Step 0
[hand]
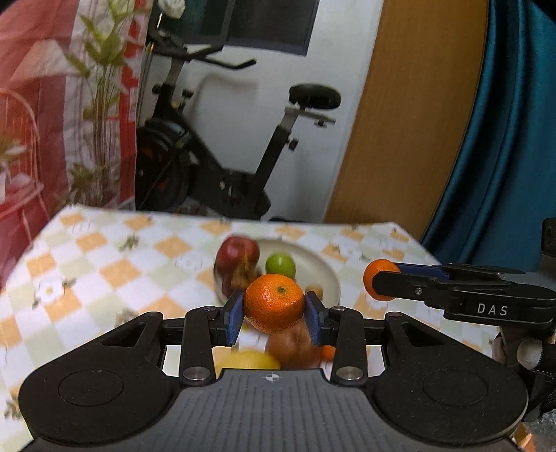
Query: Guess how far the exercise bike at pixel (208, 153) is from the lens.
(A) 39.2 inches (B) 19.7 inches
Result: (A)
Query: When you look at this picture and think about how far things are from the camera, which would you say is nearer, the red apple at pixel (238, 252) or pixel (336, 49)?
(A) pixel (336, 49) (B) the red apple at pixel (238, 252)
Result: (B)
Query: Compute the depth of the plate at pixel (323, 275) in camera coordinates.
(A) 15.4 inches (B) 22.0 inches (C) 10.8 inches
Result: (A)
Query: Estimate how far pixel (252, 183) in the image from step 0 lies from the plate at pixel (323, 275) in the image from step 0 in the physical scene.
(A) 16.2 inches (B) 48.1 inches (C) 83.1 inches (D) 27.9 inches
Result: (D)
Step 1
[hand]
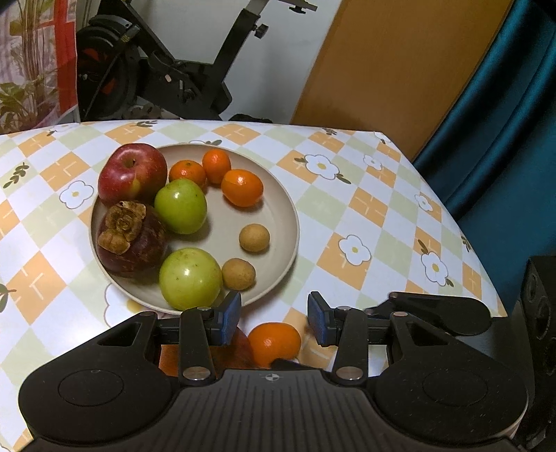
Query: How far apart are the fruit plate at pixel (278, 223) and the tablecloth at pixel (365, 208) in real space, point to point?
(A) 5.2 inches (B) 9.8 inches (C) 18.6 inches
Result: (A)
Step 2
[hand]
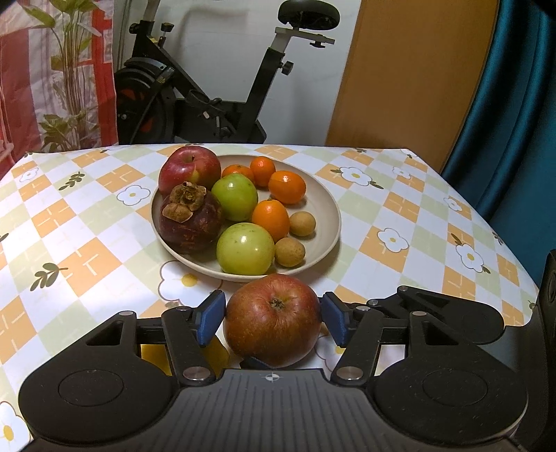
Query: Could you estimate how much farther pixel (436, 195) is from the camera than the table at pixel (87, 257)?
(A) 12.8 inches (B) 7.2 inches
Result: (B)
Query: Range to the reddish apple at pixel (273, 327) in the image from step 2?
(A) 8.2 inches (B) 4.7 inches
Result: (B)
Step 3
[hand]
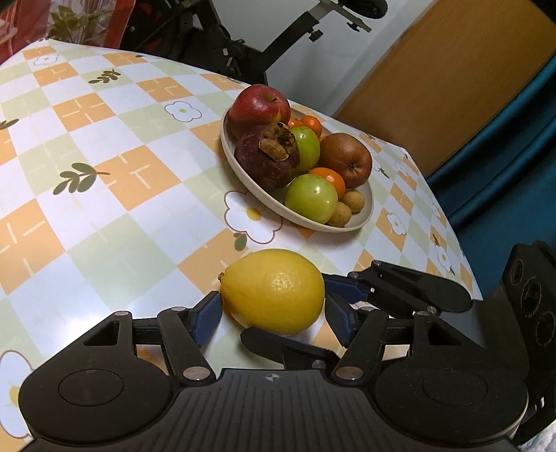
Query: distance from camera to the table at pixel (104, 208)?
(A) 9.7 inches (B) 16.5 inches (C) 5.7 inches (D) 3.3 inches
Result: (C)
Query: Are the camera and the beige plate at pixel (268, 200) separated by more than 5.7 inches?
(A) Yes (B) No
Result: (A)
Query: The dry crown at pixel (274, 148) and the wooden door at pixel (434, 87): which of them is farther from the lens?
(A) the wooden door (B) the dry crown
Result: (A)
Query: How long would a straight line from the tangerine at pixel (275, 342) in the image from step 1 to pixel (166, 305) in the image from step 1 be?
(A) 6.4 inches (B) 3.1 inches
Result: (B)
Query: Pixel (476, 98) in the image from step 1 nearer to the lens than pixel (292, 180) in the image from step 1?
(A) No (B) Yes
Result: (A)
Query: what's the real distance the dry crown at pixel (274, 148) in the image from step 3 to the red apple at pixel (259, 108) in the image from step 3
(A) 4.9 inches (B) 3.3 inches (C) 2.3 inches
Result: (C)
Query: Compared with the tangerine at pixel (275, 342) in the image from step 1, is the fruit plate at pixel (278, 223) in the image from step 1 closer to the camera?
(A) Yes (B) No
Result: (B)
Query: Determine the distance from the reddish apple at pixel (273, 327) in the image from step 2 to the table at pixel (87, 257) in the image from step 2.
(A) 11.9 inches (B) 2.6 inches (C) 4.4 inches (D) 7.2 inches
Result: (D)
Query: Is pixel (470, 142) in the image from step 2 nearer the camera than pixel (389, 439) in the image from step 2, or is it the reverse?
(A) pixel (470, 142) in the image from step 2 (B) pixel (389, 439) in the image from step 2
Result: (B)
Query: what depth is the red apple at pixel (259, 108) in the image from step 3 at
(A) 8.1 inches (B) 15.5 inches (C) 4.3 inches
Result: (A)
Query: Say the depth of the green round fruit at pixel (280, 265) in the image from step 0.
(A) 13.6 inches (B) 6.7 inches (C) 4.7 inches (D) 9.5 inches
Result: (A)
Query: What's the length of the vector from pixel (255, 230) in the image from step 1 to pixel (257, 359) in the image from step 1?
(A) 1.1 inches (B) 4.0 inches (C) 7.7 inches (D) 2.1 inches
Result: (B)
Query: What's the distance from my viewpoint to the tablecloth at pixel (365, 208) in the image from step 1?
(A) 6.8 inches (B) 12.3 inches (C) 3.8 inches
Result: (B)
